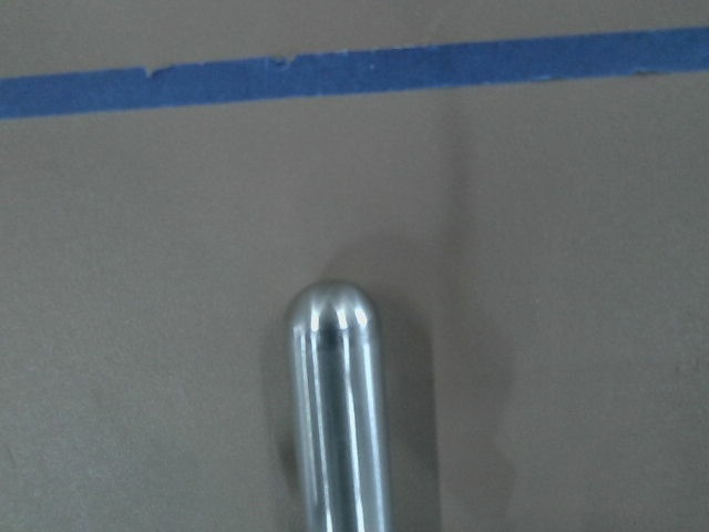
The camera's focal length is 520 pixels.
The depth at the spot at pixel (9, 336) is 5.8 in.
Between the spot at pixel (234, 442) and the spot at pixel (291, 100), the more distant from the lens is the spot at pixel (234, 442).
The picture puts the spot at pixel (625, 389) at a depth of 5.7 in.
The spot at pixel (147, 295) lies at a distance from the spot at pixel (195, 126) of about 1.9 in.
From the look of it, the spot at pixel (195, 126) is 5.1 in from the camera.
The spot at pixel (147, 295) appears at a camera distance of 5.6 in.
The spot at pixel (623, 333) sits 5.6 in from the camera.
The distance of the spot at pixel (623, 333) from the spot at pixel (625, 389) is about 0.7 in.
